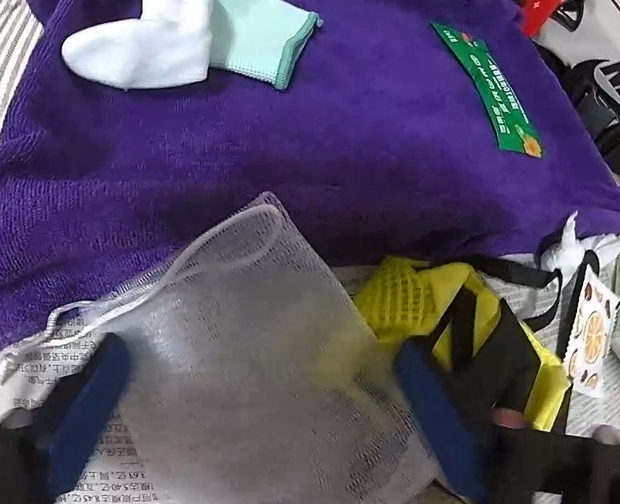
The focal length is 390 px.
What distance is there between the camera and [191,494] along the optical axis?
0.102 meters

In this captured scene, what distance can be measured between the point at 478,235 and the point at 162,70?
0.470 feet

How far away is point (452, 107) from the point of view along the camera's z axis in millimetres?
217

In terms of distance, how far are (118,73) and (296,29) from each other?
0.104 metres

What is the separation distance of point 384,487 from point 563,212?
0.148 metres

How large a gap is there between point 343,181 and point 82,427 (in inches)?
5.21

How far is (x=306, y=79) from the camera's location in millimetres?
183

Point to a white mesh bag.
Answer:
(270, 365)

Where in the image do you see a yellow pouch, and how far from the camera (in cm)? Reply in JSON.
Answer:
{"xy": [472, 321], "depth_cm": 13.6}

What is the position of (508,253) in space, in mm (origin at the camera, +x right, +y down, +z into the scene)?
(104, 2, 184)

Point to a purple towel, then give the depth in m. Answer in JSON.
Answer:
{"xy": [270, 151], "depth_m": 0.155}

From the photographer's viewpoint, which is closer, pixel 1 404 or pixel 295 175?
pixel 1 404

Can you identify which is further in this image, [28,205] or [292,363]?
[292,363]

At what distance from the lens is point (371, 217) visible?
0.125 meters

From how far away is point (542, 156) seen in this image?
234 millimetres

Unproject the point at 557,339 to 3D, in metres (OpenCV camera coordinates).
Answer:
(0.139, 0.049, 0.179)

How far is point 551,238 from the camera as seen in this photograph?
176 mm

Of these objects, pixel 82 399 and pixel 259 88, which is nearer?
pixel 82 399

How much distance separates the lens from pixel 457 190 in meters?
0.186

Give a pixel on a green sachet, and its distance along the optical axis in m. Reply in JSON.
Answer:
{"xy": [491, 87], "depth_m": 0.243}

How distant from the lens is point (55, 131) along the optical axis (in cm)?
10.0
